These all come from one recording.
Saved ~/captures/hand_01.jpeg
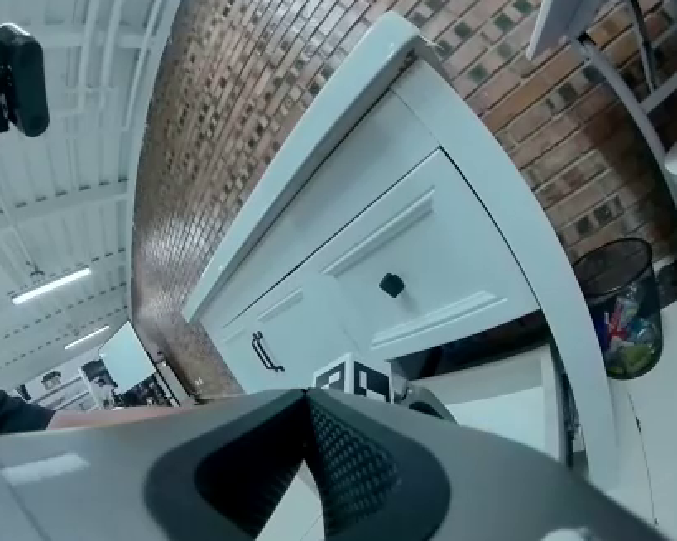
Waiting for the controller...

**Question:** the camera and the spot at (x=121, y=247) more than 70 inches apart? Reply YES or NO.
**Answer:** YES.

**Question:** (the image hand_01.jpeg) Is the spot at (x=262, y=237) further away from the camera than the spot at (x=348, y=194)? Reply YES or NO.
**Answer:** YES.

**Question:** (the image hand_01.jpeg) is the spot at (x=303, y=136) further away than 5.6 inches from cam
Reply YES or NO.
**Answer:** YES.

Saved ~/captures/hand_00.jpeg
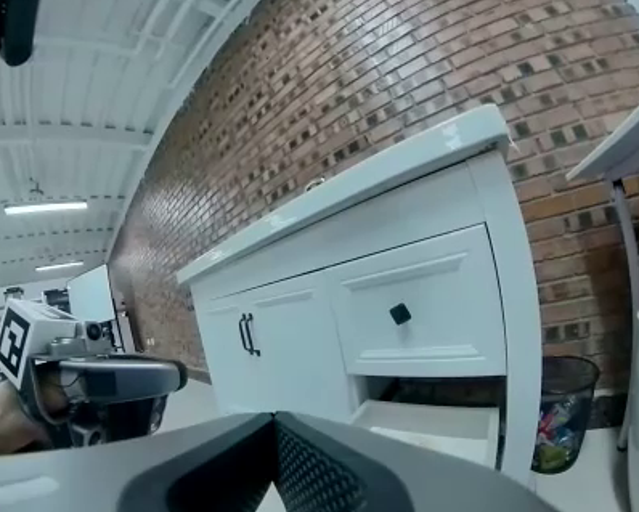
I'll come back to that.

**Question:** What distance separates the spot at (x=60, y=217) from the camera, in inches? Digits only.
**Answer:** 98.5

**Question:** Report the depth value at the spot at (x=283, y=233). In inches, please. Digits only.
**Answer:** 20.7

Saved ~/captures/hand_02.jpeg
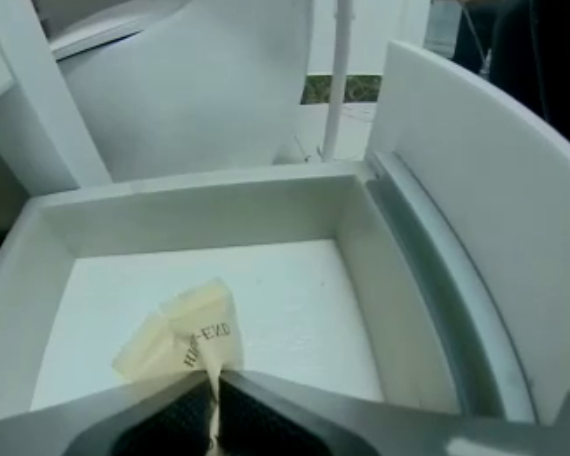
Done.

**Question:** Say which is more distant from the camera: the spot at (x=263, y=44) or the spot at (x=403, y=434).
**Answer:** spot at (x=263, y=44)

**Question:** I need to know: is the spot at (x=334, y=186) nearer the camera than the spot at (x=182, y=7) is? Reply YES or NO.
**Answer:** YES.

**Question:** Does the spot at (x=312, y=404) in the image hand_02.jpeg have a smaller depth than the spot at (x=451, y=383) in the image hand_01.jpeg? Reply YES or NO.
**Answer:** YES.

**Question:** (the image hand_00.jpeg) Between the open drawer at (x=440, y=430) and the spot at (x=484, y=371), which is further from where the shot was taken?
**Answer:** open drawer at (x=440, y=430)

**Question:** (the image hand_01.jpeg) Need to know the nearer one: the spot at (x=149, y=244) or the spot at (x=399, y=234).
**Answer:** spot at (x=399, y=234)

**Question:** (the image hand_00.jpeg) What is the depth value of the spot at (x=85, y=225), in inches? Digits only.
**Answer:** 116.3

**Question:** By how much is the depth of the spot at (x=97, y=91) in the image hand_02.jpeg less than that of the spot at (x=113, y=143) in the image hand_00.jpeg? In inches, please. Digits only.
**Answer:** 64.9

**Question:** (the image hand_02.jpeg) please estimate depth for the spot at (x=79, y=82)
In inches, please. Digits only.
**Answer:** 12.4

